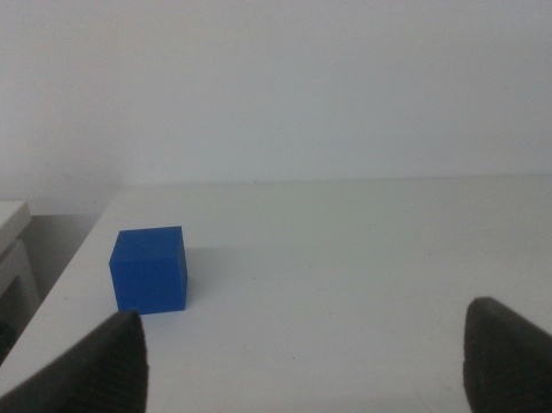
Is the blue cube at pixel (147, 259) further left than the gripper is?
Yes.
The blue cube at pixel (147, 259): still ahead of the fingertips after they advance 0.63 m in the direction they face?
No.
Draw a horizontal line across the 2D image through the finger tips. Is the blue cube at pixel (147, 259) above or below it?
Above.
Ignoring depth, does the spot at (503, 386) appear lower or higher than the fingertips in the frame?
Lower.
